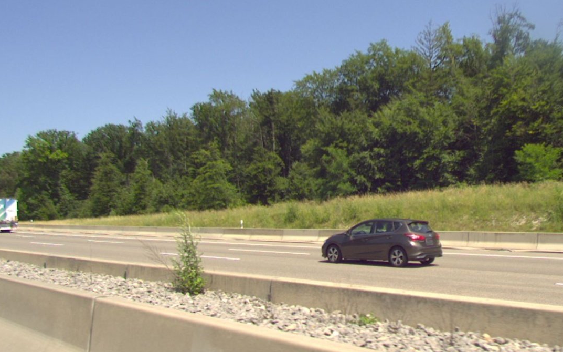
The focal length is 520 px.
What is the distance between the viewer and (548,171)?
1385 inches

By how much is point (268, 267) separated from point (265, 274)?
2.35m

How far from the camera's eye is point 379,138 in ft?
170

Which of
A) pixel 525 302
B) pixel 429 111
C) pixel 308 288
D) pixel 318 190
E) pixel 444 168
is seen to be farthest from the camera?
pixel 318 190

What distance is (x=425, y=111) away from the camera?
50.4 meters

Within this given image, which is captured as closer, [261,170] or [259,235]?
[259,235]

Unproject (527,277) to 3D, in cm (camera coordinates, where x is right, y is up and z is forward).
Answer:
(631, -250, 1263)

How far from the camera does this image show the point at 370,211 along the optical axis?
36.8 meters

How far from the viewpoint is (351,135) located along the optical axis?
2117 inches

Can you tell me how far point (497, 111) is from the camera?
5162 centimetres

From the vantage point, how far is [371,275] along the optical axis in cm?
1392

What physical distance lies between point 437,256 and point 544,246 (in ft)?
33.5

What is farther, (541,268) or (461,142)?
(461,142)

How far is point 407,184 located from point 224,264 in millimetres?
35528

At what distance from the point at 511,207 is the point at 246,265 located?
1834 cm

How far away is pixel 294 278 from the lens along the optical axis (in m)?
13.3

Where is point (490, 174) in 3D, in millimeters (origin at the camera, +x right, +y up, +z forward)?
(19208, 240, 46102)

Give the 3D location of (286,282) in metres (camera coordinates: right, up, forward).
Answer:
(0.15, -2.50, 12.56)

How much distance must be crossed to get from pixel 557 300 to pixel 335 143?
44887 mm

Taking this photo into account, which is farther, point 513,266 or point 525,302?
point 513,266

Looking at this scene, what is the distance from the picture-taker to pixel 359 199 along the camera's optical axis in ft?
151

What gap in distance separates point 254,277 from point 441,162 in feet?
126

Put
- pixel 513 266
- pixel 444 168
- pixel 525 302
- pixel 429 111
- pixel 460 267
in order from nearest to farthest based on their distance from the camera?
pixel 525 302
pixel 460 267
pixel 513 266
pixel 444 168
pixel 429 111
